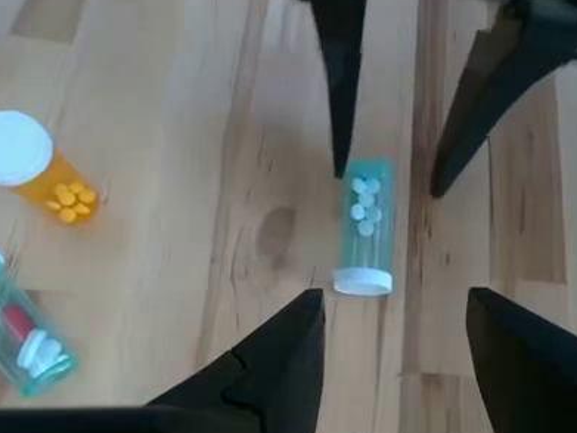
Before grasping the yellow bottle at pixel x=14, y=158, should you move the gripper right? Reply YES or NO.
NO
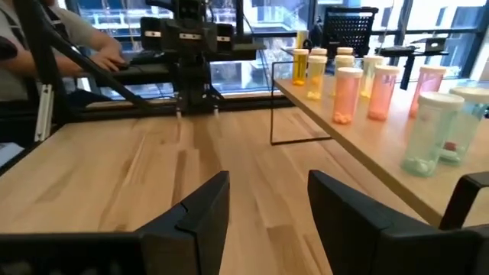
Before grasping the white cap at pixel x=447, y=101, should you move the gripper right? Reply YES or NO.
YES
